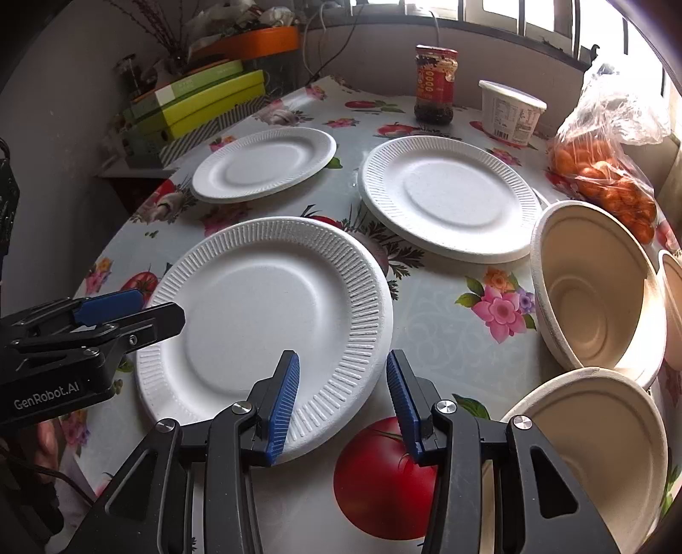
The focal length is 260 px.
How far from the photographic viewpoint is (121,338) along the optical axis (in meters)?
0.09

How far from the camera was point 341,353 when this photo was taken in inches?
5.13

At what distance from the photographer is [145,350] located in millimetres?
131

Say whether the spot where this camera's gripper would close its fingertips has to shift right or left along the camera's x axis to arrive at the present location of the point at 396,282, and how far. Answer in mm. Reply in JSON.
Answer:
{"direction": "right", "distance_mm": 35}

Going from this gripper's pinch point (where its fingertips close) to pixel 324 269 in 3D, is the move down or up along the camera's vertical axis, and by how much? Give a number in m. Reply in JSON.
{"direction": "up", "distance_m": 0.049}

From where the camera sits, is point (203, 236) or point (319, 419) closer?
point (319, 419)

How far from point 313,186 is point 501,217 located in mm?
179

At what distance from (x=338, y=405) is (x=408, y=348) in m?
0.05

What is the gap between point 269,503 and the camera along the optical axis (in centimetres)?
9.5

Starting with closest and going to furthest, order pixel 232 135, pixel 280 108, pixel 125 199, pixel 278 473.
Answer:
pixel 278 473 < pixel 232 135 < pixel 280 108 < pixel 125 199

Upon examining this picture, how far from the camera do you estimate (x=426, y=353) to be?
0.14m

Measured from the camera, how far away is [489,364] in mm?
128

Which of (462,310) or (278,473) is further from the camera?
(462,310)

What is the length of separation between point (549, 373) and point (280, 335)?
16.7 cm

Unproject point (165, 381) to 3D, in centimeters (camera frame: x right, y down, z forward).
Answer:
(-10.4, 5.4, 12.4)

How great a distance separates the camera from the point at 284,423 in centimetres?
8.3

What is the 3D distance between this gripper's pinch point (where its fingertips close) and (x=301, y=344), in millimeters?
27

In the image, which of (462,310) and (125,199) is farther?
(125,199)

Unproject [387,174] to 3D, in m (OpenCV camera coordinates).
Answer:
(0.043, -0.105, 0.222)

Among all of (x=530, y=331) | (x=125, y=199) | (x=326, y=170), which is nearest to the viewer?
(x=530, y=331)

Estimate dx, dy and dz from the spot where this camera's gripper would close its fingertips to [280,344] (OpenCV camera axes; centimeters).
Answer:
(-3.5, -0.5, 1.5)

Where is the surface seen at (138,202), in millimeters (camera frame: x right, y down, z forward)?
(-783, -337, 753)

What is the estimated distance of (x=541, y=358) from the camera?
123 mm

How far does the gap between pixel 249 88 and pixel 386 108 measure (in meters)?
0.32

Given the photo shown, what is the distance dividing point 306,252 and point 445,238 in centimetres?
10.1

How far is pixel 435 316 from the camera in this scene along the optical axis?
14.9cm

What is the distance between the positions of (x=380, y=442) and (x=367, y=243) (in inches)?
5.22
